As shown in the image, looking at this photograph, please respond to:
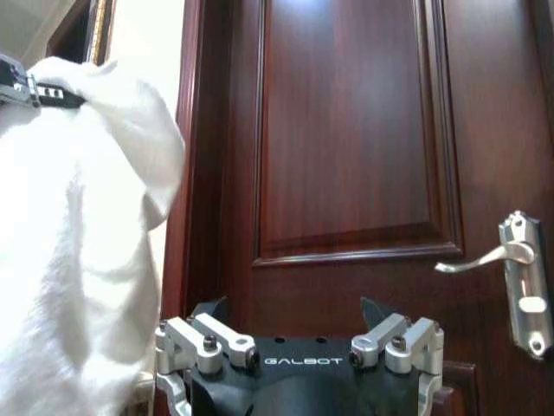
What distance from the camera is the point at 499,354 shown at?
390 millimetres

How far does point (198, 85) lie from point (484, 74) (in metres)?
0.637

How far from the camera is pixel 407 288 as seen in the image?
1.554 ft

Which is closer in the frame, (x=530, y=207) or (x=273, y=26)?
(x=530, y=207)

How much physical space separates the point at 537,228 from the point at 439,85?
0.737 ft

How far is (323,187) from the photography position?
60.3 centimetres

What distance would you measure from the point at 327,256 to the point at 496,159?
0.299 metres

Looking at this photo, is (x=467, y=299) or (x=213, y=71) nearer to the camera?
(x=467, y=299)

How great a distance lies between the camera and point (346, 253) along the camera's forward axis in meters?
0.549

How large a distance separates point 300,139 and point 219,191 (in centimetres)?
26.2

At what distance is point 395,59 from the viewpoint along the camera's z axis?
0.552 metres

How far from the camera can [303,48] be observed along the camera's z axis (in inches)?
27.41

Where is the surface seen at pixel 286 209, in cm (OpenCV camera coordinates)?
(0.9, -0.8, 65.1)

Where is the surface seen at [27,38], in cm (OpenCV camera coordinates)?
(-173.2, -88.6, 190.4)

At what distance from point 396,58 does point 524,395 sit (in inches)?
17.68

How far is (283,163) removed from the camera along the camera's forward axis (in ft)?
2.223

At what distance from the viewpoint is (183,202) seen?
2.293 ft

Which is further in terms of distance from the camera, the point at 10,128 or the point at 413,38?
the point at 413,38

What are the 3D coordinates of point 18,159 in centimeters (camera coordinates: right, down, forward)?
(-32.8, -5.0, 34.7)

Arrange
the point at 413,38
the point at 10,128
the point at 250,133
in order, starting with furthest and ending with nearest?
the point at 250,133 → the point at 413,38 → the point at 10,128

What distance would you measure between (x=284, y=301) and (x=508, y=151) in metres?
0.436

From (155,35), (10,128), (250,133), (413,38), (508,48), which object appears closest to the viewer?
(10,128)

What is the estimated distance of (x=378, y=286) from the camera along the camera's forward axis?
0.502m
